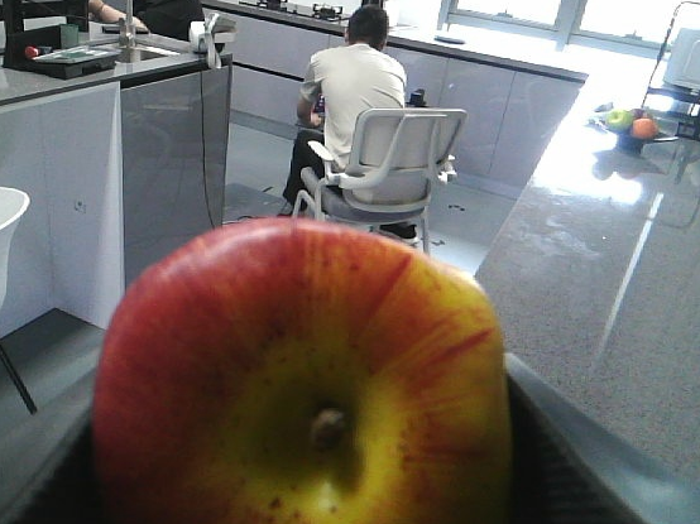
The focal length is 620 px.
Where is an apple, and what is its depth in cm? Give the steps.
Location: (307, 408)
Opposite edges: (95, 387), (506, 387)
Apparent size = 506 − 95 = 411 px
True size ≈ 6.1 cm
Depth = focal length × true size / apparent size = 620 × 6.1 / 411 = 9.2 cm
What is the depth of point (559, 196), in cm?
163.3
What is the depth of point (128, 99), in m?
1.90
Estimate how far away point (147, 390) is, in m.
0.09
